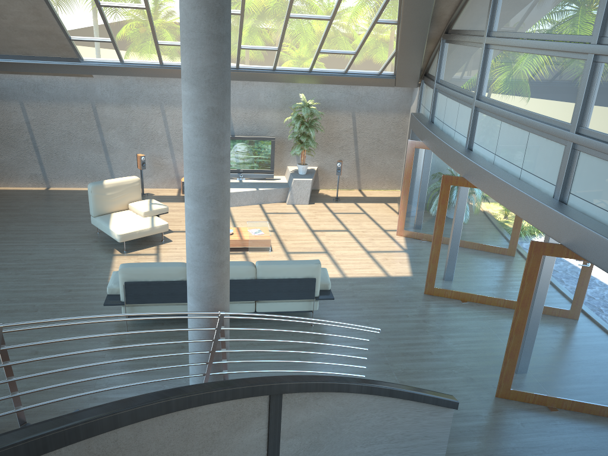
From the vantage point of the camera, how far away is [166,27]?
9.20 meters

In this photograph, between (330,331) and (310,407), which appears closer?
(310,407)

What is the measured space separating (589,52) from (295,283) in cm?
428

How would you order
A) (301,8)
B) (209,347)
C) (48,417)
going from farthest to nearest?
(301,8) → (48,417) → (209,347)

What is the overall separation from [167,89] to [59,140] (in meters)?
2.73

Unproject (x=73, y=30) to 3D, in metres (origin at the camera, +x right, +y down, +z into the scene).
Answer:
(-4.04, -3.47, 9.24)

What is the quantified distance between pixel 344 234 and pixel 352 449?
22.0ft

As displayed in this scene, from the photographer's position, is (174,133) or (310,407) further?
(174,133)

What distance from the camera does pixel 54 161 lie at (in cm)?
1221

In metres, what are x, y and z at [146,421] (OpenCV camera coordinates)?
(-0.74, 0.91, 2.48)

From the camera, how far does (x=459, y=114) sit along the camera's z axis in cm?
866

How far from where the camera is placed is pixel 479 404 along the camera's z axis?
6009mm

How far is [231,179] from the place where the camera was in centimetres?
1259

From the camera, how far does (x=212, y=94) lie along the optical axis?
3999mm

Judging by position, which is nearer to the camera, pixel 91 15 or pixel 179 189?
pixel 91 15

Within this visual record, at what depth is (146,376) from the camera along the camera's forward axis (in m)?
6.14

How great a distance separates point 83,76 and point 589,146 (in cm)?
1000

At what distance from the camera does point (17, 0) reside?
8.35m

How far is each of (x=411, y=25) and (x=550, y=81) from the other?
12.4ft

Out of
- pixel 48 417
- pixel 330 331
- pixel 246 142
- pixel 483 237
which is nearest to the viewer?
pixel 48 417

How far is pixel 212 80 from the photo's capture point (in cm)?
396

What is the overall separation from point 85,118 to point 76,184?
1.62 metres

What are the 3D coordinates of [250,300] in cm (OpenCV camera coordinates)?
(-72, 97, 706)
